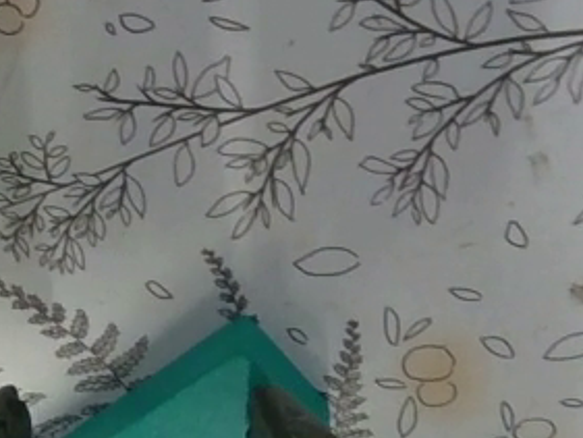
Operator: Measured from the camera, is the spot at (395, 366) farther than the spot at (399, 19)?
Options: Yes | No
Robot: Yes
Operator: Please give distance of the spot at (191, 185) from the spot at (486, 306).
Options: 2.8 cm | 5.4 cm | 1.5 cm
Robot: 5.4 cm
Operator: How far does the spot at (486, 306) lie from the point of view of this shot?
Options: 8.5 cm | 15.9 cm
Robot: 15.9 cm
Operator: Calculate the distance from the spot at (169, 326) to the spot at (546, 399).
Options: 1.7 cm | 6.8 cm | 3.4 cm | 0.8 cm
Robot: 6.8 cm
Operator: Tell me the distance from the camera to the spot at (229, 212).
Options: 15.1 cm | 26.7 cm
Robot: 15.1 cm
